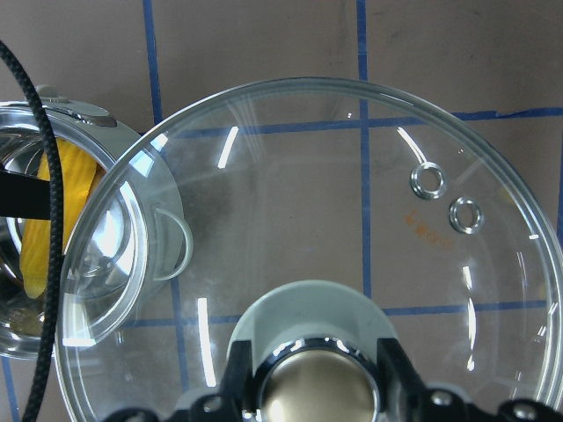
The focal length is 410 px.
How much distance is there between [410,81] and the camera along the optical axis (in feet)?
1.54

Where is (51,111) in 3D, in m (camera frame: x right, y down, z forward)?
(-0.212, -0.088, 0.365)

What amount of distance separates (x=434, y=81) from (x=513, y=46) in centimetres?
9.6

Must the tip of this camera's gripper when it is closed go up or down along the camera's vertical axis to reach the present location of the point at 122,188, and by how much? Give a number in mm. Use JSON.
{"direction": "up", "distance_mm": 70}

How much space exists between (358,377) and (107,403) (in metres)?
0.15

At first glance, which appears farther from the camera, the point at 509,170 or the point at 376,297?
the point at 376,297

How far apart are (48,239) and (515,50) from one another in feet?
1.79

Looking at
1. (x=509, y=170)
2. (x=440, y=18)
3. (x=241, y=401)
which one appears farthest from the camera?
(x=440, y=18)

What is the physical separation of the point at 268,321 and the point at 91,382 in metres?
0.11

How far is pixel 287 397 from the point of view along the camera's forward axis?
133mm

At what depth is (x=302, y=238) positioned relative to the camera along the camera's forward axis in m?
0.49

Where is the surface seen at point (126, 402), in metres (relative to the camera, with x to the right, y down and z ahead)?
(-0.093, 0.113, 0.235)

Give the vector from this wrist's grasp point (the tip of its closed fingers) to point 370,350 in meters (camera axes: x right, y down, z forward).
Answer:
(0.020, -0.008, -0.010)

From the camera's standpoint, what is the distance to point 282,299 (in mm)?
159

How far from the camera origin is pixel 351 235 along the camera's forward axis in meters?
0.50

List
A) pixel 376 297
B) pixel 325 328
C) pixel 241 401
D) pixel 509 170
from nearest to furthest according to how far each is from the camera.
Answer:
1. pixel 241 401
2. pixel 325 328
3. pixel 509 170
4. pixel 376 297

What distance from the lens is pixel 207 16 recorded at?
46.0 centimetres

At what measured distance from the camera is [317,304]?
0.16m

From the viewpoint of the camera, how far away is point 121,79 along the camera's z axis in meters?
0.47

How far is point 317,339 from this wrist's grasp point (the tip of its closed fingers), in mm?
23

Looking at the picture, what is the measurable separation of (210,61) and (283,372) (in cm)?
41.1

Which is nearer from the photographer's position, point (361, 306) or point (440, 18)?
point (361, 306)

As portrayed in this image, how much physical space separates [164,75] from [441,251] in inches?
14.10

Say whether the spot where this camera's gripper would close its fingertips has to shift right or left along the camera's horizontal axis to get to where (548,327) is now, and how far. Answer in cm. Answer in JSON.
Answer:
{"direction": "right", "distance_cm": 11.3}

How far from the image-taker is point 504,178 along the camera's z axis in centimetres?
18.5

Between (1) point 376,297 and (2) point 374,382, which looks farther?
(1) point 376,297

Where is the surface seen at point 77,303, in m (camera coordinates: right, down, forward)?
(-0.100, 0.046, 0.195)
